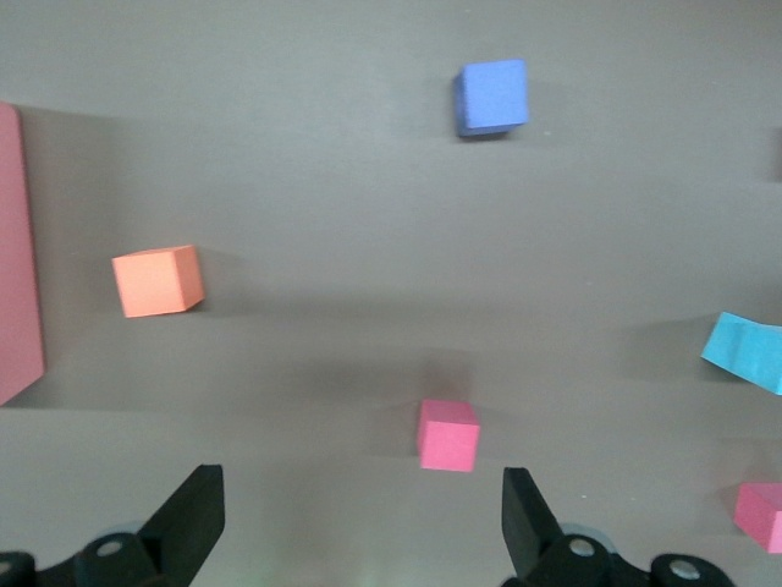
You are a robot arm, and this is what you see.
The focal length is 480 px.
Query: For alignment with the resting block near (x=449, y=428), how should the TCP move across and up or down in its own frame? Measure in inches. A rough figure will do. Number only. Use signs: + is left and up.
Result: (-3, -4)
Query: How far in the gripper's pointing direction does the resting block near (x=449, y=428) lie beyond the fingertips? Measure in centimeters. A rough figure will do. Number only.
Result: 35
